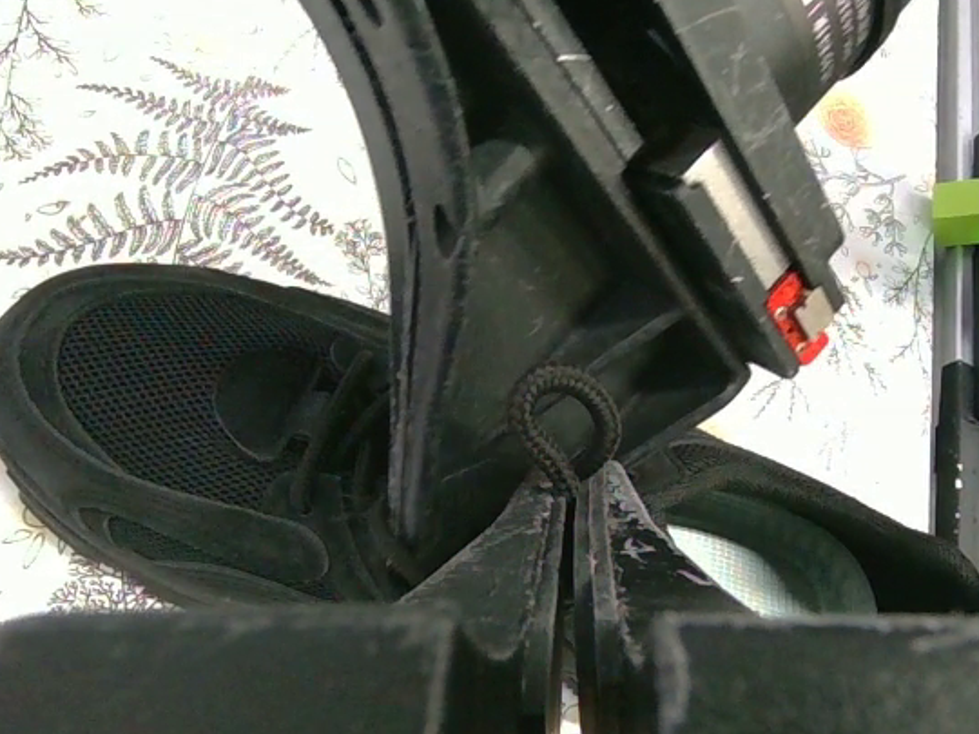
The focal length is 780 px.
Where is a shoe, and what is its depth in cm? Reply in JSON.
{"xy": [180, 385], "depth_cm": 18.9}
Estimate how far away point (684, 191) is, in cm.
11.5
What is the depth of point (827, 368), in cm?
36.2
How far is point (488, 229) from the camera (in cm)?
12.5
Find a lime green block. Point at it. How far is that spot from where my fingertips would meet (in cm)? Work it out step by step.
Where the fingertips would meet: pixel (581, 478), depth ≈ 14.9 cm
Lime green block: pixel (954, 194), depth ≈ 42.0 cm
Forward = object depth − fingertip depth = 42.0 − 14.9 = 27.1 cm
Right of the fingertips ≈ 19.8 cm
Down from the fingertips ≈ -11.9 cm
Distance = √(forward² + right² + down²) = √(27.1² + 19.8² + (-11.9)²) = 35.6 cm
